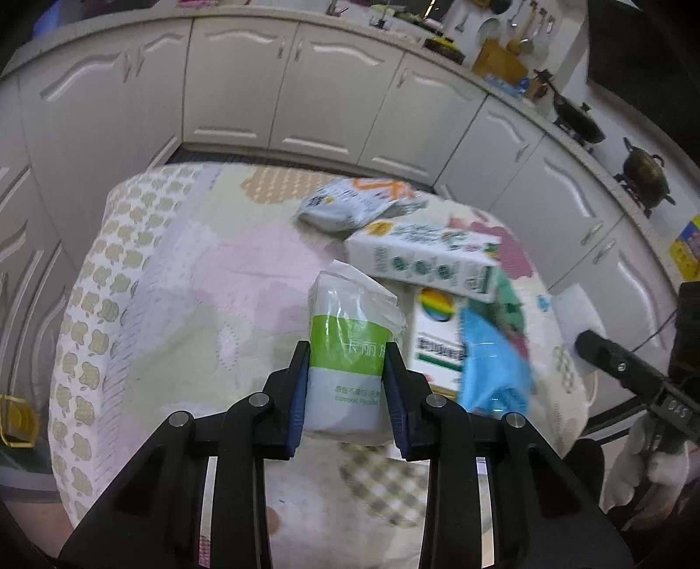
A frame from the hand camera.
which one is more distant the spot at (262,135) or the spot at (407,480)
The spot at (262,135)
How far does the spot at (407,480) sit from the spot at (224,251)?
Roughly 22.8 cm
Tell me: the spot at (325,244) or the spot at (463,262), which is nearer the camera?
The spot at (463,262)
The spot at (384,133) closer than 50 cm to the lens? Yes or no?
No
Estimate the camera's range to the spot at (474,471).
Roughly 4.9 cm
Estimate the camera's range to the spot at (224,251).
Roughly 21.1 cm
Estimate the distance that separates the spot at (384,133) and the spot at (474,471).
Roughly 136.2 cm
